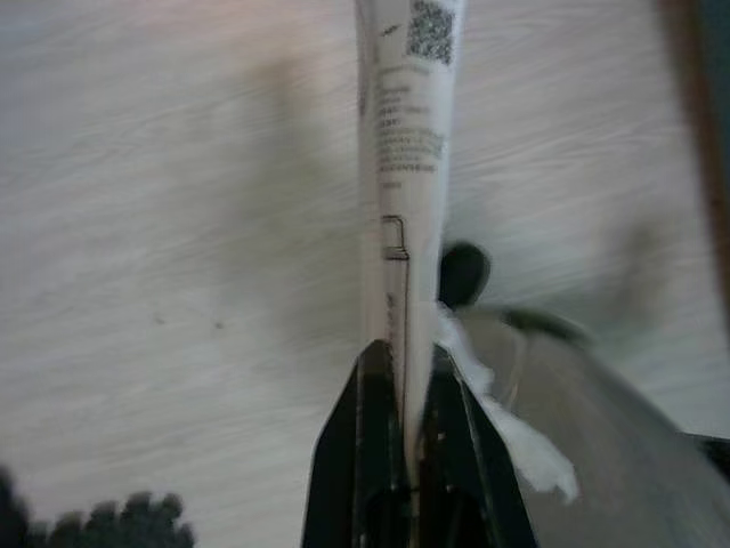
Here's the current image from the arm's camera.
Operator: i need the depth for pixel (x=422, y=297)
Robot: About 7.8 centimetres from the camera.
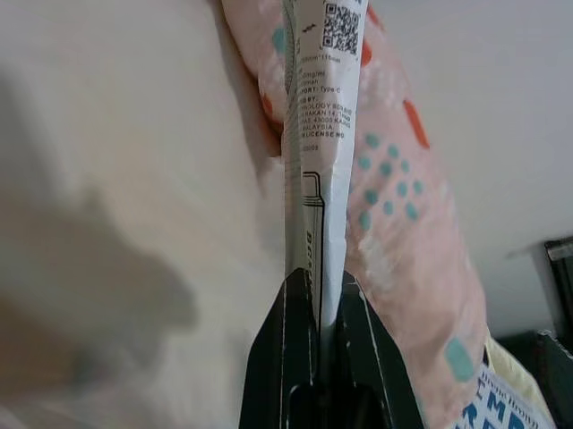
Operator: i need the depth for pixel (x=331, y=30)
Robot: About 8.2 centimetres from the camera.
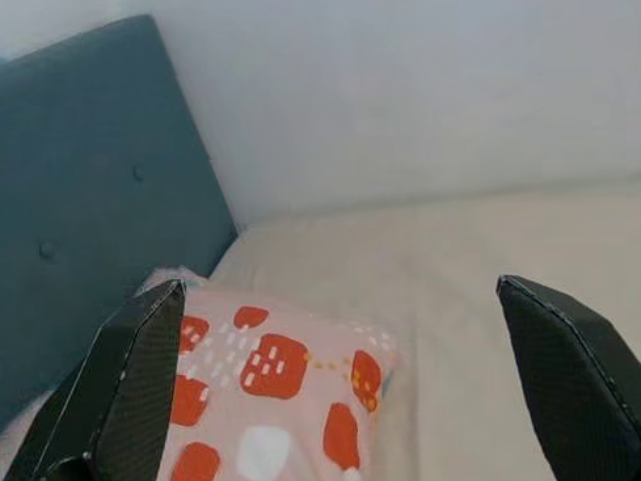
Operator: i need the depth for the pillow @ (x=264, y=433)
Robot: About 48.5 centimetres from the camera.
